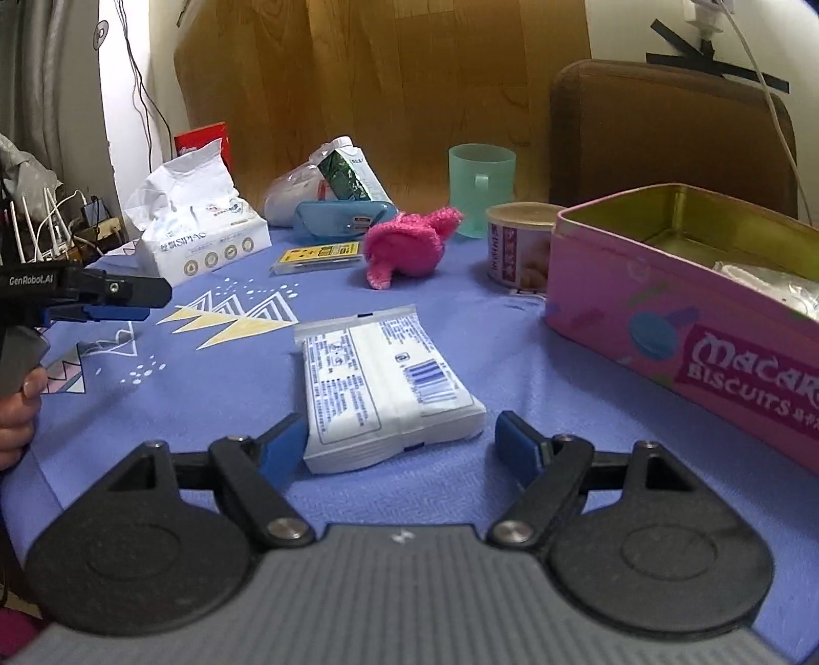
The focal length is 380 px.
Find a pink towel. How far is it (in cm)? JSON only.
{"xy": [410, 246], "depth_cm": 30.1}
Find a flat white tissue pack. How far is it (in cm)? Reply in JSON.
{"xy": [382, 379], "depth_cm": 15.5}
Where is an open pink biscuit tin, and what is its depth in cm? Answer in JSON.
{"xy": [681, 328], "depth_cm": 14.8}
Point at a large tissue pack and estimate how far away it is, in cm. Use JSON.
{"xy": [202, 230], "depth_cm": 37.6}
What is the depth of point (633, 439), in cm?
14.2
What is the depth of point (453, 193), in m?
0.425
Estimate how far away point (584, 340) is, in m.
0.205
